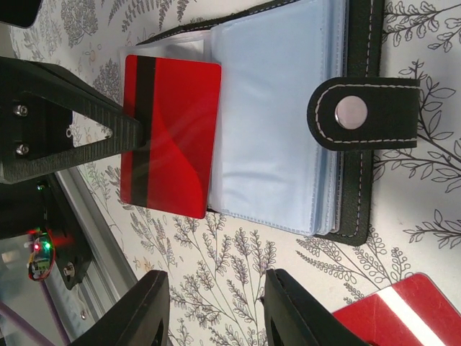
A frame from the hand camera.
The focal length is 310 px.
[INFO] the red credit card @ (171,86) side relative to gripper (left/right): Left
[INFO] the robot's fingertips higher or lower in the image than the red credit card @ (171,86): Lower
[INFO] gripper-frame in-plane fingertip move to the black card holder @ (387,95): Right 0.050 m / up 0.054 m
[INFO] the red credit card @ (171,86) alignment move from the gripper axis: Left 0.027 m / up 0.044 m
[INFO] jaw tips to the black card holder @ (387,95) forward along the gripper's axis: 0.023 m
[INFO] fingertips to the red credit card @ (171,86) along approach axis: 0.094 m
